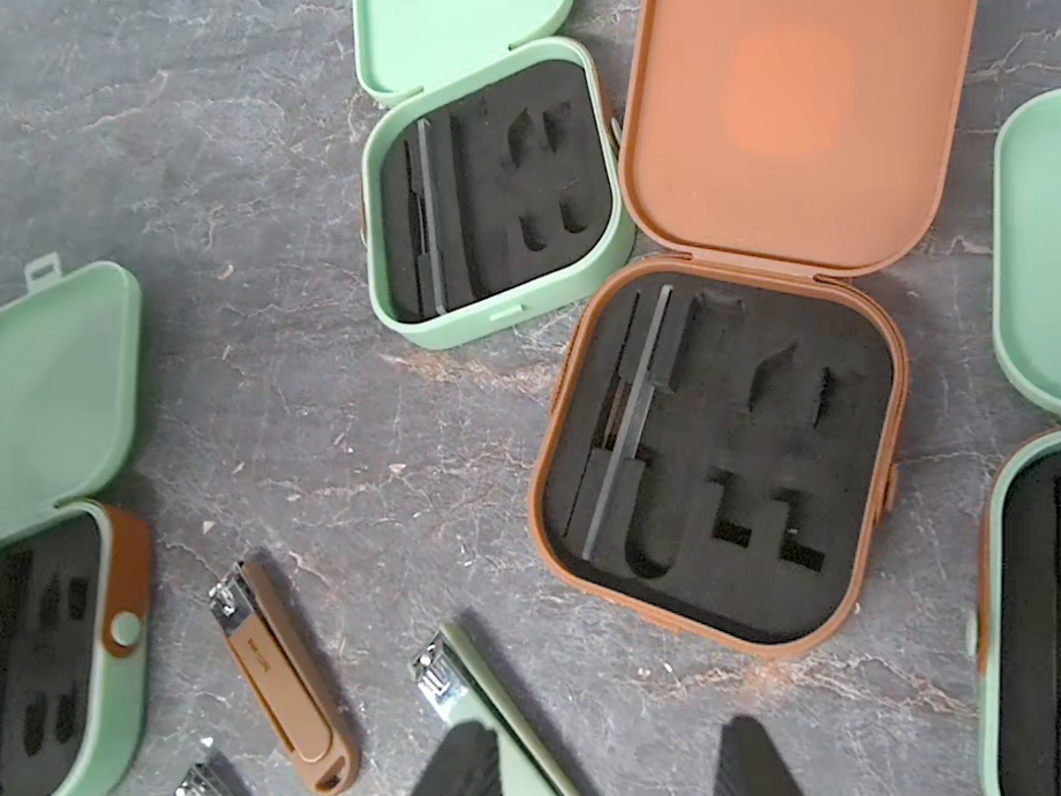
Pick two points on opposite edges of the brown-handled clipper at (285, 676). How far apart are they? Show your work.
True span: about 8.3 cm
Endpoints: (230, 572), (345, 788)
Span in pixels = sqrt((345 - 230)^2 + (788 - 572)^2) = 245 px
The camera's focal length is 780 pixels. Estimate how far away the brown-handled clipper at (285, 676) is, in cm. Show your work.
Distance = focal length * true span / span in pixels = 780 * 8.3 / 245 = 26.4 cm
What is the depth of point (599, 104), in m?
0.300
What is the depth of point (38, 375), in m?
0.381
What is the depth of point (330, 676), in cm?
27.9
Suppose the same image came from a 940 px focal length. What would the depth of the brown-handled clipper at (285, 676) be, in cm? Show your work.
Distance = focal length * true span / span in pixels = 940 * 8.3 / 245 = 31.8 cm
